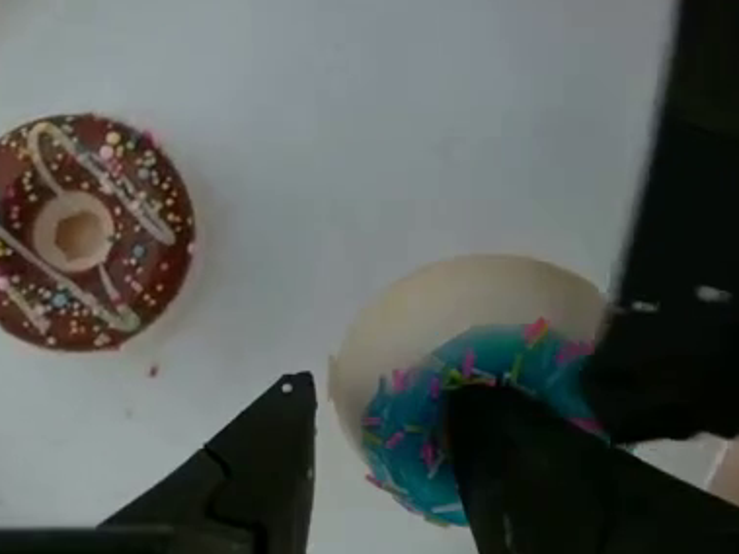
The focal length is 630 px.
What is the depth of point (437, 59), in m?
0.142
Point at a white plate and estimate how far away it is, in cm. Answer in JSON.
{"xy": [385, 73], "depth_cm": 14.1}
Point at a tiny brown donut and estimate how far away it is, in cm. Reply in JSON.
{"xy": [73, 219], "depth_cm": 12.4}
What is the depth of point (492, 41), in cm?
14.2
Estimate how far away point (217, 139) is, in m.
0.138
